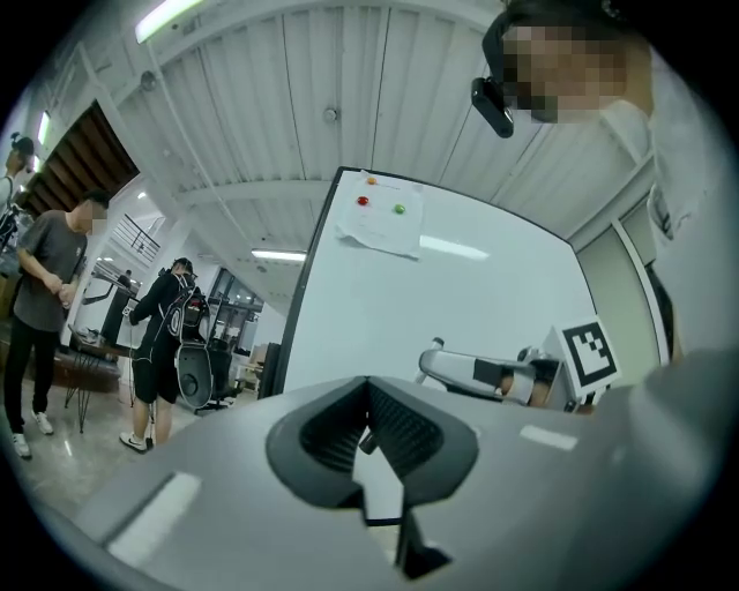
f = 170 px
Input: what is distance of pixel (252,173) to the camera
Options: 3.6 metres | 1.5 metres | 2.3 metres
Output: 1.5 metres
Input: Identify the one closer to the camera: pixel (485,208) or the paper sheet at pixel (381,218).
Options: the paper sheet at pixel (381,218) | pixel (485,208)
Output: the paper sheet at pixel (381,218)
Input: what's the real distance pixel (485,208) to the paper sheet at pixel (381,218)
Options: 0.4 metres | 0.2 metres | 0.8 metres
Output: 0.4 metres
Input: How far are pixel (469,237) and pixel (216,345) from each other?
Options: 2.9 metres | 7.2 metres | 4.6 metres | 11.3 metres
Output: 2.9 metres
Input: Which is farther away in this picture, pixel (216,345) or pixel (469,237)?
Options: pixel (469,237) | pixel (216,345)
Output: pixel (216,345)
Input: the depth at pixel (295,161)?
Options: 1.4 metres | 2.8 metres | 5.4 metres
Output: 1.4 metres
